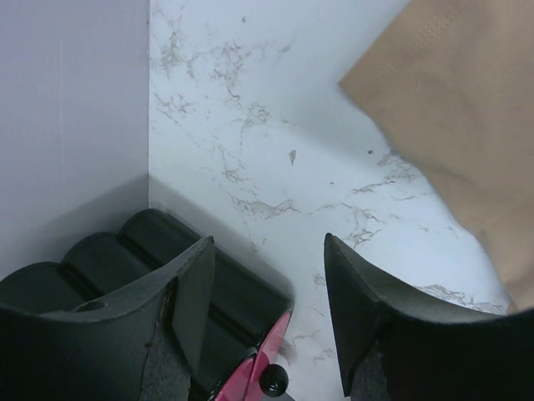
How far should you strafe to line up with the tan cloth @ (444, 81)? right 0.096m
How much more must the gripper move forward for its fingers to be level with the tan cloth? 0.082m
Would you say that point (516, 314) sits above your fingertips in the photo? no
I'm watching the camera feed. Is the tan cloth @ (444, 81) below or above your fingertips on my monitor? above
